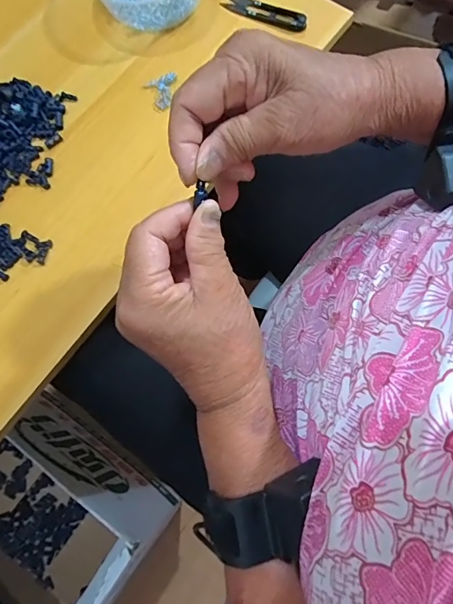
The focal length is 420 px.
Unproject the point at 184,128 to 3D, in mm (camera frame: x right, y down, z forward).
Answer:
(-23, -96, 229)

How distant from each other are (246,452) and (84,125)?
384 mm

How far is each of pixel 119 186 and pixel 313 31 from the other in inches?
11.10

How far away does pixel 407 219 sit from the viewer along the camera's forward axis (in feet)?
0.832

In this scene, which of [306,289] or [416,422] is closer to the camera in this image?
[416,422]

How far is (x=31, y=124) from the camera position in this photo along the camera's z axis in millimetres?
448

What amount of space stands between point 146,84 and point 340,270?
31.8 centimetres

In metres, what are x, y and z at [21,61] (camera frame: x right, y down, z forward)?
(-0.226, -0.268, 0.470)

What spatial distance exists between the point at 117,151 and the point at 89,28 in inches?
6.29

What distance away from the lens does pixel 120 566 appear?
0.575m

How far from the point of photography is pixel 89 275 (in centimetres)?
41.6

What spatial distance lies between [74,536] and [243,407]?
0.786 metres

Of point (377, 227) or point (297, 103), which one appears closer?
point (297, 103)

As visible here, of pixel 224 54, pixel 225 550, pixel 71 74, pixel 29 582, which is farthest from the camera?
pixel 29 582

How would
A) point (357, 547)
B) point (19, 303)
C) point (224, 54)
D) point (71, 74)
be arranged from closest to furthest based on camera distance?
point (357, 547) < point (224, 54) < point (19, 303) < point (71, 74)

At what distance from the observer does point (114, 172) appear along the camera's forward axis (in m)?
0.440

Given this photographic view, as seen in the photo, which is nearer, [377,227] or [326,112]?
[326,112]

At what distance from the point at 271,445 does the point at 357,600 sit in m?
0.092

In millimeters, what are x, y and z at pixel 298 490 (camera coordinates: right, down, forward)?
(35, 89, 203)

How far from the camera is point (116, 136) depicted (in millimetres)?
450

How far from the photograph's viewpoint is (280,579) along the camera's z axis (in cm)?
23.0

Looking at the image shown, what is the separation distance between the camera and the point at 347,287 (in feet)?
0.875

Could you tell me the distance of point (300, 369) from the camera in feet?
0.921
